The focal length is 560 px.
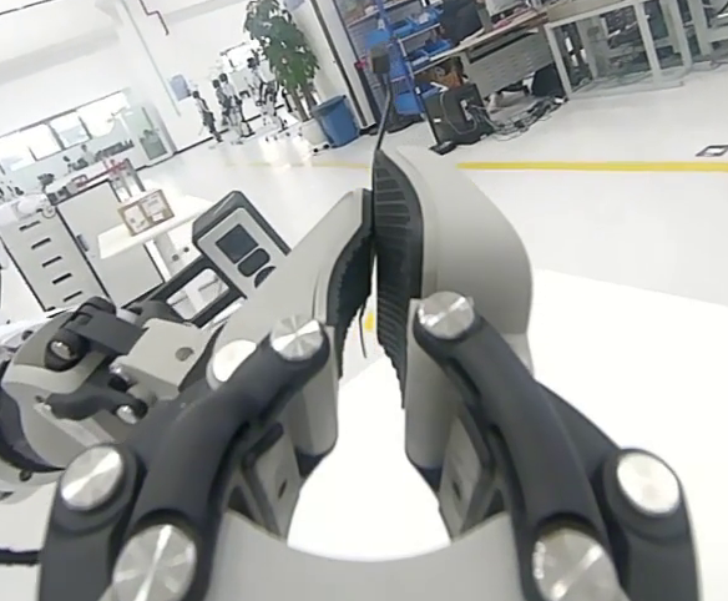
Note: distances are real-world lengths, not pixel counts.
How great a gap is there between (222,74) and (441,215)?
6693 mm

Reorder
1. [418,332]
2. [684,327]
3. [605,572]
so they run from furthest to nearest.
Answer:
[684,327] → [418,332] → [605,572]

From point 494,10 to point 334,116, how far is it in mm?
1747

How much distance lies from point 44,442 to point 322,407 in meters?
0.213

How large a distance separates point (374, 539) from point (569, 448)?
1.649 ft

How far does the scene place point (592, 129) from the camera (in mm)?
3191

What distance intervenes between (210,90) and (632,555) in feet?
22.851

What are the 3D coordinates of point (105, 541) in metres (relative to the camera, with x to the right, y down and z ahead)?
(-0.031, 0.027, 0.074)

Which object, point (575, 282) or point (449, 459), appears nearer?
point (449, 459)

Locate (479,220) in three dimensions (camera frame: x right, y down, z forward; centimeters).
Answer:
(2.1, -1.6, 9.9)

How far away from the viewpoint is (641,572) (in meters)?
0.071

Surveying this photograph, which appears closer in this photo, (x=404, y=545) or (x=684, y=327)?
(x=404, y=545)

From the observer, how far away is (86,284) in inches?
135.86

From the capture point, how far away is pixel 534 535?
7.0cm

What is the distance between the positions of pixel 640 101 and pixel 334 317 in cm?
383.1

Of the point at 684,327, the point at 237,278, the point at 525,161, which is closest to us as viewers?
the point at 237,278

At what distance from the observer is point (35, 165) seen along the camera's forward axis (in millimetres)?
6207

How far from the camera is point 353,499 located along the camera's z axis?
1.950ft

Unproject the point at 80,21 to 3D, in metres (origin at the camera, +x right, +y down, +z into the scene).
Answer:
(-3.394, -3.338, 6.088)

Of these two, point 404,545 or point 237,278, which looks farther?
point 404,545

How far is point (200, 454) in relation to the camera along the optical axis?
7.8 centimetres

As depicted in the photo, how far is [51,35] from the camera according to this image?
6.038 m

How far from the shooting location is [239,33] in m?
6.122
